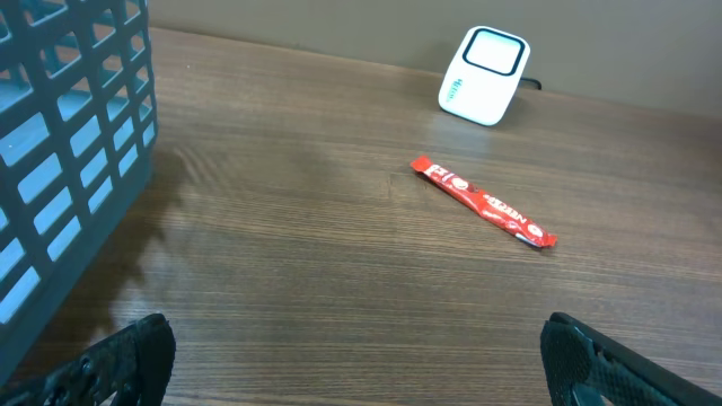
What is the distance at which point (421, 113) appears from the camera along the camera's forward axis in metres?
0.488

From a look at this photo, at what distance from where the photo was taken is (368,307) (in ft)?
0.872

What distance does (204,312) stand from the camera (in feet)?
0.791

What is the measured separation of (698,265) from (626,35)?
0.390 m

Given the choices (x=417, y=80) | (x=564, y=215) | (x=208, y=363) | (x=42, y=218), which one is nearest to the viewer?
(x=42, y=218)

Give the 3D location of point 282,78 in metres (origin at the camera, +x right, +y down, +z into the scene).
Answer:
(-0.108, -0.170, 0.493)

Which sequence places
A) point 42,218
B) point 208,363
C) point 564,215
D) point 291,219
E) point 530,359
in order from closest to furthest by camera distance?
point 42,218 < point 208,363 < point 530,359 < point 291,219 < point 564,215

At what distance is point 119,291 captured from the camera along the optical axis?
24.1cm

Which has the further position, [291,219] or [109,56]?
[291,219]

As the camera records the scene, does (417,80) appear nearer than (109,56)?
No

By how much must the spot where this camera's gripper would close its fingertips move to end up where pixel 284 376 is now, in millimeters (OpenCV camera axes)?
(-46, 70, 126)

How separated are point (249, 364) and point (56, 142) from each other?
159mm

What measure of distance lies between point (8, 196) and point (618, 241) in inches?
18.35

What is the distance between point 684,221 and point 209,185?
0.512 m

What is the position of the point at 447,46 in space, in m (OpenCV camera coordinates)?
(0.133, -0.249, 0.574)

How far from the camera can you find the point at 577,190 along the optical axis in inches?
16.63

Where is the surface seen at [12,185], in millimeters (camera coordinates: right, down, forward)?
(-153, -8, 158)

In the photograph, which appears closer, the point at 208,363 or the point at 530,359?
the point at 208,363

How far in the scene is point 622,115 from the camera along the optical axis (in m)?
0.603

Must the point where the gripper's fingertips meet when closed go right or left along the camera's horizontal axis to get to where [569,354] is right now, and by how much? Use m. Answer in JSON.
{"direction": "right", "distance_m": 0.048}

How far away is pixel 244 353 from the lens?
0.227 m

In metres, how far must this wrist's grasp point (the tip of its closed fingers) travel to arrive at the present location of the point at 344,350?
0.158

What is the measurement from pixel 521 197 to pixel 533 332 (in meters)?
0.163

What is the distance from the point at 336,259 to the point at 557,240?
8.64 inches

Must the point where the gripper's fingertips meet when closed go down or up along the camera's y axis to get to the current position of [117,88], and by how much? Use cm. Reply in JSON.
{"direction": "up", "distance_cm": 10.5}

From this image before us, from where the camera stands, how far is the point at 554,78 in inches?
24.14

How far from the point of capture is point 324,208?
0.331 m
